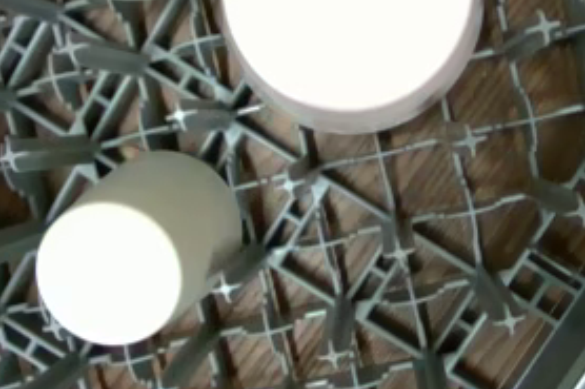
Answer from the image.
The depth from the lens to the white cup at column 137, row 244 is 10.1 inches.
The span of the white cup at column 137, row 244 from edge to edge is 2.3 inches.
